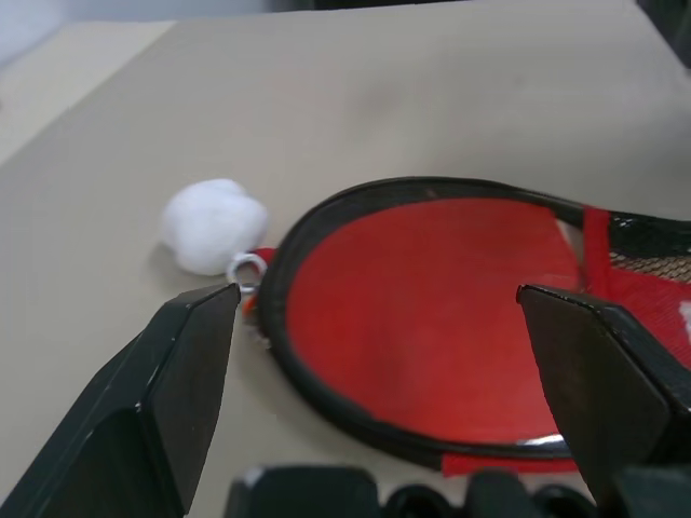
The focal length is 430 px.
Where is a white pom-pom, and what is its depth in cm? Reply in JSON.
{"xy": [214, 221], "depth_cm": 24.2}
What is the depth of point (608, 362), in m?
0.069
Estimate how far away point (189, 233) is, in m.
0.241
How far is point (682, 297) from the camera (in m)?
0.188
